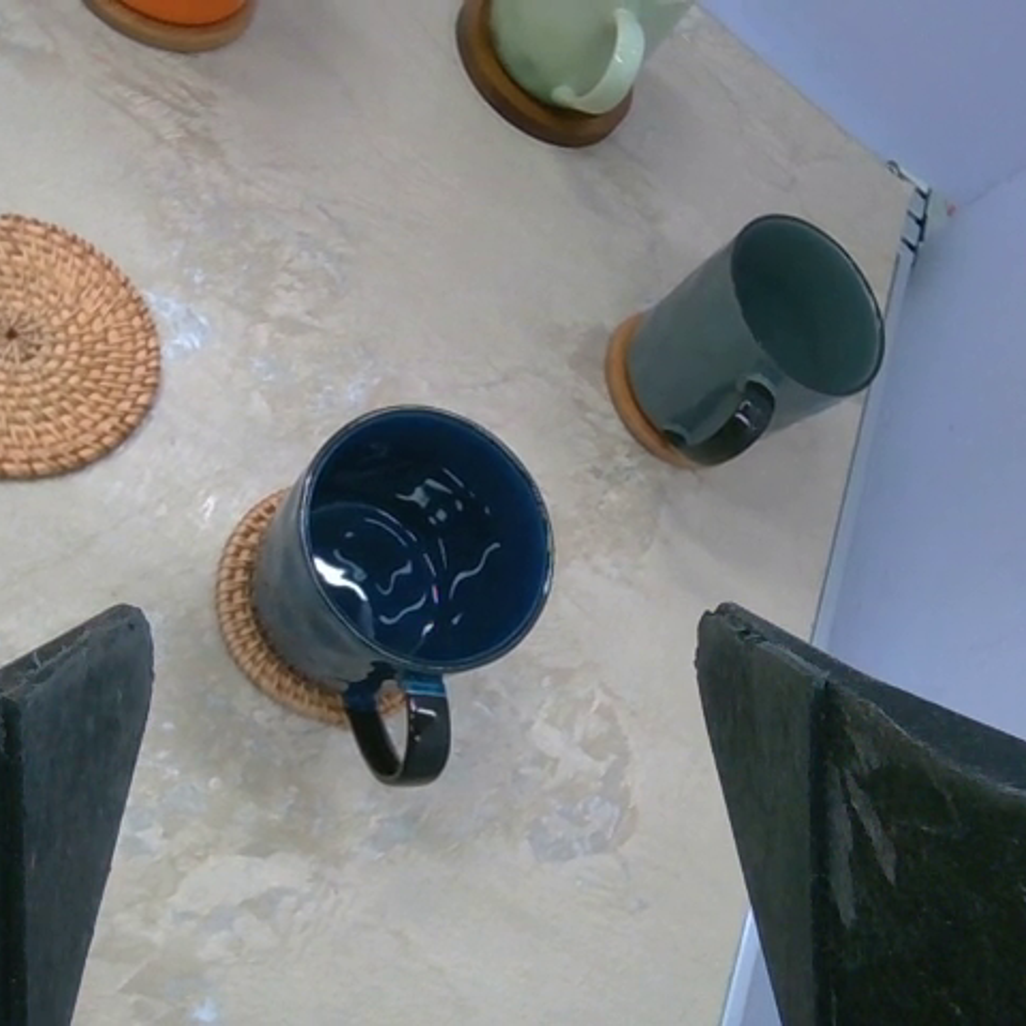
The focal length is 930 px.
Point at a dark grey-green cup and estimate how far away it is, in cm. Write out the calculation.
Pixel: (785, 289)
Edge pixels: (660, 433), (854, 264)
Span in the image = √((854 - 660)² + (433 - 264)²) = 257 px
True span ≈ 11.6 cm
Depth = focal length × true span / span in the image = 930 × 11.6 / 257 = 42.0 cm
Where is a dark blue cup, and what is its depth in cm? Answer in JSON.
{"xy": [407, 550], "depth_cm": 37.6}
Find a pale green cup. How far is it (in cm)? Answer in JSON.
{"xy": [571, 43], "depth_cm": 45.7}
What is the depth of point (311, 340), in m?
0.41
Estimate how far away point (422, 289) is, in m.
0.44
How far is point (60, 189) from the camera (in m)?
0.38
